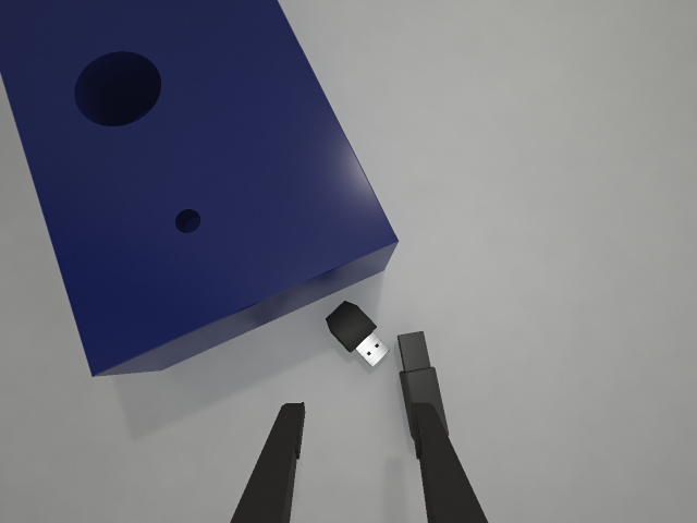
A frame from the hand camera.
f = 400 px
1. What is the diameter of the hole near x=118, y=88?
3.6 cm.
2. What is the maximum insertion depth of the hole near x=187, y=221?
1.0 cm.
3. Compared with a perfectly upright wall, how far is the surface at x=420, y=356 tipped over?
90°.
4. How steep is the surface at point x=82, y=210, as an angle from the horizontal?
0°.
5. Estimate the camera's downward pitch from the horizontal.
77°.
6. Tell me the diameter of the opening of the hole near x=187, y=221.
1.0 cm.
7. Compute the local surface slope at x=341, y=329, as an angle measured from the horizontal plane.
1°.
